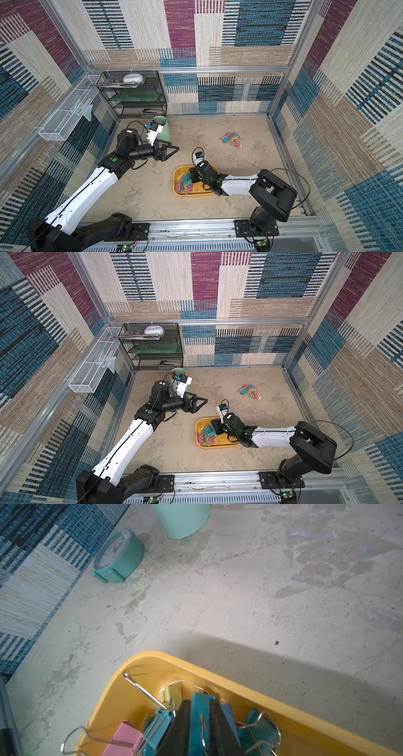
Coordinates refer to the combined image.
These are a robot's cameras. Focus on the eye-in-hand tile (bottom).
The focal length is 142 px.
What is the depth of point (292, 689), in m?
0.132
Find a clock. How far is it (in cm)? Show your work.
Pixel: (119, 556)
Edge pixels: (98, 579), (136, 536)
Span in the image = √((136 - 98)² + (579 - 536)²) = 57 px
True span ≈ 13.3 cm
Distance = focal length × true span / span in the image = 142 × 13.3 / 57 = 33.1 cm
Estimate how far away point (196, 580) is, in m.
0.235
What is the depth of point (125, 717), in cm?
15.3
